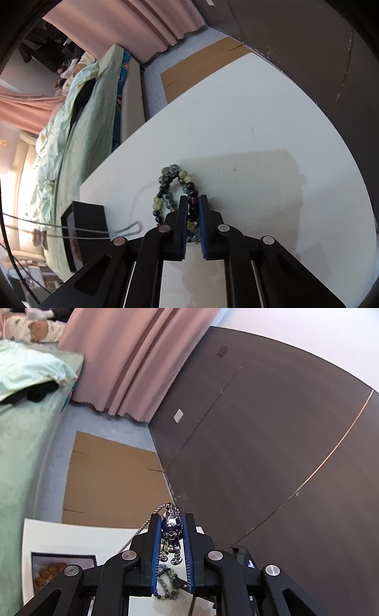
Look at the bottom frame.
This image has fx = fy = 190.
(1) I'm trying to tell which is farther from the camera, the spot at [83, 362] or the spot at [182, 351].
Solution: The spot at [182, 351]
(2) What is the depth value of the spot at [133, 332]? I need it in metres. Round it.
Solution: 1.14 meters
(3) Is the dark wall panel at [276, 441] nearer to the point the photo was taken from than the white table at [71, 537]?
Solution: No
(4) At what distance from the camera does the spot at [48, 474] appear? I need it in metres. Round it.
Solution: 0.79 meters
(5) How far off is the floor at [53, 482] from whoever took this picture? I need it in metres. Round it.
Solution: 0.78 meters
